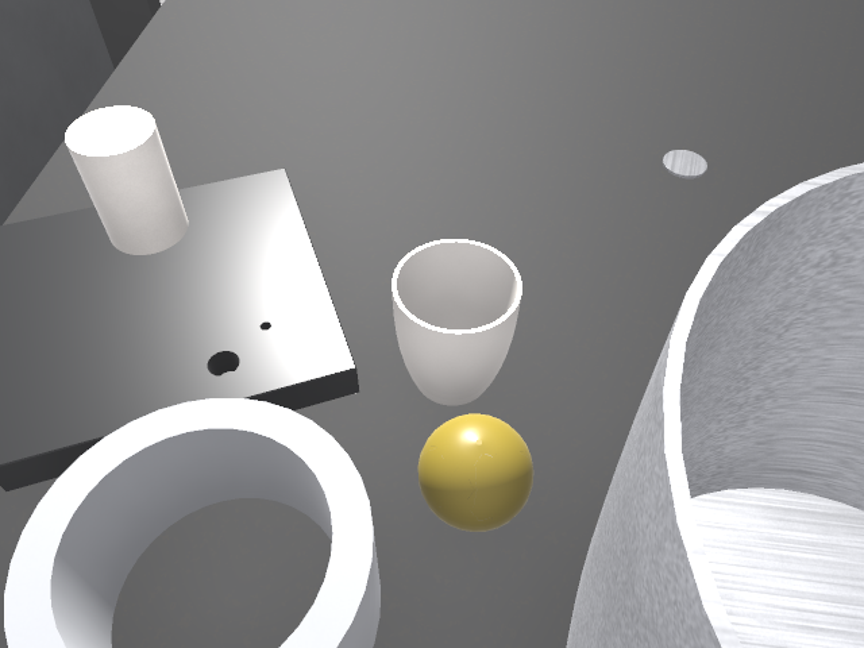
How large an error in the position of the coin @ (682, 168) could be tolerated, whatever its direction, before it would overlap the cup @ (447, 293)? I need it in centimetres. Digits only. 16
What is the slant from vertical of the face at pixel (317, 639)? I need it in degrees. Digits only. 90
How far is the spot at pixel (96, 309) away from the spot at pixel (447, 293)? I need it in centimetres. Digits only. 15
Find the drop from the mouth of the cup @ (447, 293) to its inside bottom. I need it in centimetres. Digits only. 5
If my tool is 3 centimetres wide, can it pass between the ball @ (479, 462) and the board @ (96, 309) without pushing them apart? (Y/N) Y.
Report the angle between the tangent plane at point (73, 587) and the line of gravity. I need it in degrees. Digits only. 0
